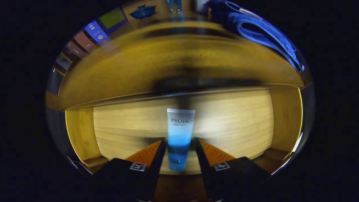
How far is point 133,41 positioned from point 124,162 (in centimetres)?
17.2

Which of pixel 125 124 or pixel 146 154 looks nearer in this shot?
pixel 146 154

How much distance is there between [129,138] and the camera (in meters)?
0.129

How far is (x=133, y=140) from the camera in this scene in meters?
0.128

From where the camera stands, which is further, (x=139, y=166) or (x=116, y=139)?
(x=116, y=139)

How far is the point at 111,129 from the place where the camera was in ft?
0.436

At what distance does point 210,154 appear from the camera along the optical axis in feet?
0.254

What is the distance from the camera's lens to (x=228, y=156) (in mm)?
68

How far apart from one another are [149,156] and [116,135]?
0.342 ft

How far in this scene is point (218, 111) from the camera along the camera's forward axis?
12.0 cm

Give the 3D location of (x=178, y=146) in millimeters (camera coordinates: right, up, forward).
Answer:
(-2, -68, 108)

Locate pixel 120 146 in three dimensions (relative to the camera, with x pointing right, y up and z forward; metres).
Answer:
(-0.113, -0.097, 0.128)

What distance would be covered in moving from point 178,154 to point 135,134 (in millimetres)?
78

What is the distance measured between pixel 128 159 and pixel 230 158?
4.01 inches

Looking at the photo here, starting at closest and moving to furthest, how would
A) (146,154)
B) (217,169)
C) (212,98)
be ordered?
(217,169) < (146,154) < (212,98)

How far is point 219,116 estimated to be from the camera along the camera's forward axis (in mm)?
119

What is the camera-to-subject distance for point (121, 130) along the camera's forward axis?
131 mm

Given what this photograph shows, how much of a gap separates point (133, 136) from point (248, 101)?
0.640 feet

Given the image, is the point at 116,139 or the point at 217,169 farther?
the point at 116,139

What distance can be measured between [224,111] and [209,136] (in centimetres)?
4.6

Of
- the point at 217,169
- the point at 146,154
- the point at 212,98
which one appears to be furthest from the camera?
the point at 212,98

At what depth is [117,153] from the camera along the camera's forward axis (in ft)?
0.413

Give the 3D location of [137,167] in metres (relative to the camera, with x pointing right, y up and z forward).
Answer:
(-0.034, -0.060, 0.048)
